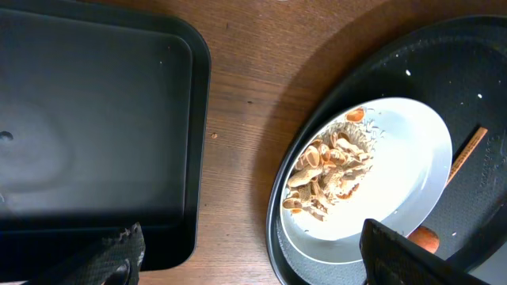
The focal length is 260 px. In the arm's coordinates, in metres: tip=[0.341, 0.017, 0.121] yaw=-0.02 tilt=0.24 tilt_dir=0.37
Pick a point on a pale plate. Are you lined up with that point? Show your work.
Pale plate: at (394, 198)
Where the gripper would land: (219, 128)
Error right in the image ≈ 0.194 m
Error up in the image ≈ -0.094 m
Image right, in the arm's axes = (cos(yaw), sin(yaw)) = (cos(-0.02), sin(-0.02)) = (1.000, -0.020)
Image up, in the arm's axes = (-sin(yaw), cos(yaw)) = (0.020, 1.000)
Move = error right · image right + error up · image up = 0.194 · (1.000, -0.020) + (-0.094) · (0.020, 1.000) = (0.192, -0.098) m
Goal = tip + move = (0.341, 0.017) + (0.192, -0.098) = (0.533, -0.081) m
Distance to move = √(0.192² + (-0.098)²) = 0.216 m
Lined up (within 0.02 m)? 0.216 ≥ 0.02, so no
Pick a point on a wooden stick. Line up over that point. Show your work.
Wooden stick: at (481, 131)
Where the gripper would land: (219, 128)
Error right in the image ≈ 0.288 m
Error up in the image ≈ -0.020 m
Image right, in the arm's axes = (cos(yaw), sin(yaw)) = (cos(-0.02), sin(-0.02)) = (1.000, -0.020)
Image up, in the arm's axes = (-sin(yaw), cos(yaw)) = (0.020, 1.000)
Move = error right · image right + error up · image up = 0.288 · (1.000, -0.020) + (-0.020) · (0.020, 1.000) = (0.288, -0.026) m
Goal = tip + move = (0.341, 0.017) + (0.288, -0.026) = (0.629, -0.009) m
Distance to move = √(0.288² + (-0.026)²) = 0.289 m
Lined up before the move (within 0.02 m)? 0.289 ≥ 0.02, so no
